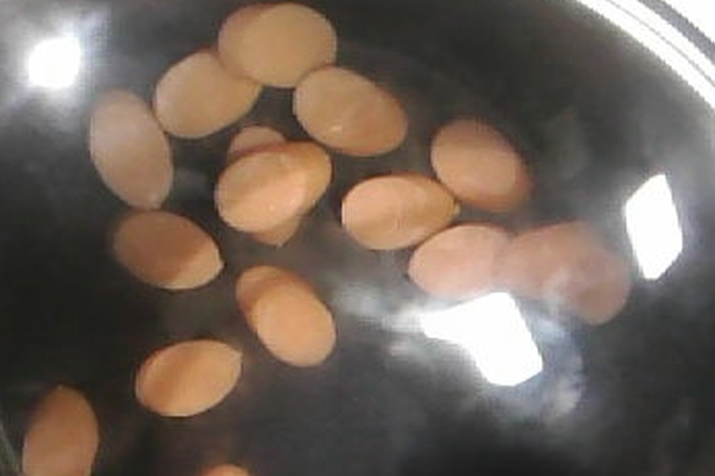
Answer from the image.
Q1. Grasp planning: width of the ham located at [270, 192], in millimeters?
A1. Around 19 mm across.

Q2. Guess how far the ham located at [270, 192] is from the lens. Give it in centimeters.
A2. About 22.0 cm.

